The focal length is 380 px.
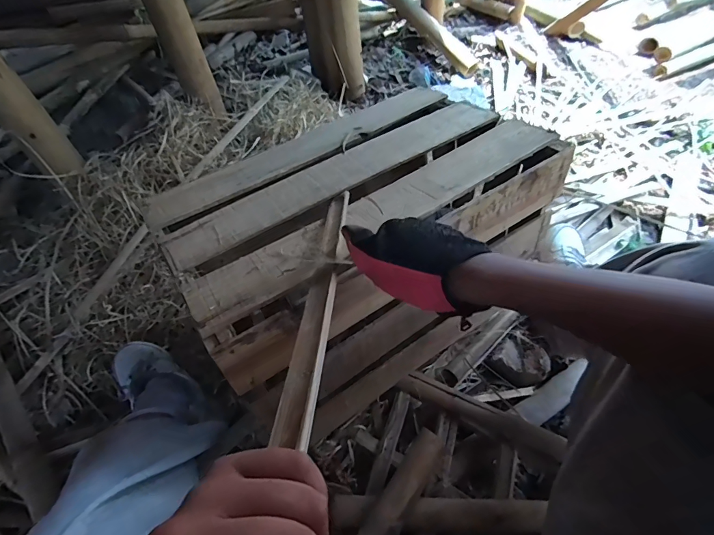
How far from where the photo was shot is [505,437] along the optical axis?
2.111 feet

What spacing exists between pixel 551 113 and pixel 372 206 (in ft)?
3.881

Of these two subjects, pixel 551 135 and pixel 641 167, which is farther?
pixel 641 167

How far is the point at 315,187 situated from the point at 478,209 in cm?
24.1

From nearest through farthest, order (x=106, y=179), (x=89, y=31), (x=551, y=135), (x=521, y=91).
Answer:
(x=551, y=135)
(x=106, y=179)
(x=89, y=31)
(x=521, y=91)

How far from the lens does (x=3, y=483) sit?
658 mm

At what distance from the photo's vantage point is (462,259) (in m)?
0.334

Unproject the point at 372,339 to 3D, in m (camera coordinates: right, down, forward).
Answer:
(0.024, 0.108, 0.576)

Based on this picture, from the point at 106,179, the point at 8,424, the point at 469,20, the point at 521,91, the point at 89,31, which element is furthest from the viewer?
the point at 469,20

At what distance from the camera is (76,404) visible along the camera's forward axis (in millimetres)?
795

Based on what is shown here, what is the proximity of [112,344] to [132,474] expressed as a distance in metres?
0.582

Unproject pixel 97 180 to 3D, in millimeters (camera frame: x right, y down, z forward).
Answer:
(-656, -220, 969)

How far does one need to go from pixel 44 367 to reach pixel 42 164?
1.612 feet

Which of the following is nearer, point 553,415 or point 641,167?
point 553,415

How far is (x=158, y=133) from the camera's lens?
1.048 m

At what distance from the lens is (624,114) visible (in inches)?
54.26

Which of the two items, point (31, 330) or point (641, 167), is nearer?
point (31, 330)

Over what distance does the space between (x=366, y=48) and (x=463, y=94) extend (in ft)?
1.905

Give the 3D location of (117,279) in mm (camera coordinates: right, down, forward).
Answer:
(-560, 28, 896)

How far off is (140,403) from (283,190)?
420 mm

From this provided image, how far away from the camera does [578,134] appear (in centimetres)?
129.2

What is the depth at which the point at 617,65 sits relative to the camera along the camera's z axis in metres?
1.618

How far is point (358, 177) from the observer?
58.8cm
